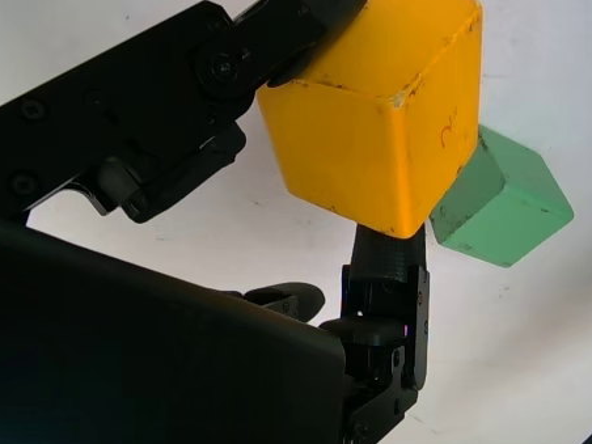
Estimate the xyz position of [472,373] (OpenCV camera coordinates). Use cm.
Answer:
(16.4, 14.1, 47.9)

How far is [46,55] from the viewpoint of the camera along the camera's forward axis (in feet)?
0.718

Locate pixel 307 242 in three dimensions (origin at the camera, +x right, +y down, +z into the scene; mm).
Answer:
(7, 13, 323)

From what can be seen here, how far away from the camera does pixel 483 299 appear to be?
0.386m

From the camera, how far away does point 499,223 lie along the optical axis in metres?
0.246

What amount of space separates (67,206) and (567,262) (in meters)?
0.328

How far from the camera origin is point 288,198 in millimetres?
292

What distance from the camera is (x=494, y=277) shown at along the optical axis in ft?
1.197

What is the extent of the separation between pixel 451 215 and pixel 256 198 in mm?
106

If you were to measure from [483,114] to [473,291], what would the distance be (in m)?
0.162

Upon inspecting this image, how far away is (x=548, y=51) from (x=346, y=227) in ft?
0.471

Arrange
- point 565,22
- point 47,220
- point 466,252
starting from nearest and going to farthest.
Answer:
1. point 565,22
2. point 466,252
3. point 47,220

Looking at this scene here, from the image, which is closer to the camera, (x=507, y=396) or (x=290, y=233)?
(x=290, y=233)

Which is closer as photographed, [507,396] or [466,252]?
[466,252]

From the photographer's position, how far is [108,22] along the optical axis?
0.688ft

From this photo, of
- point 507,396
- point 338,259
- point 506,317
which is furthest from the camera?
point 507,396

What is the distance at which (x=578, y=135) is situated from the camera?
272mm

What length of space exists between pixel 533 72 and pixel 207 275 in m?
0.225

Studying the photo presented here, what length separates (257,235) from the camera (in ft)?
1.031

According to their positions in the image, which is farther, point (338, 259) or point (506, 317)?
point (506, 317)

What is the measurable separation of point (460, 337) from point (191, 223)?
0.251 m

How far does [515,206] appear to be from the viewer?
0.779ft

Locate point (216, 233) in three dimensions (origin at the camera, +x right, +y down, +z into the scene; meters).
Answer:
(-0.048, 0.007, 0.311)
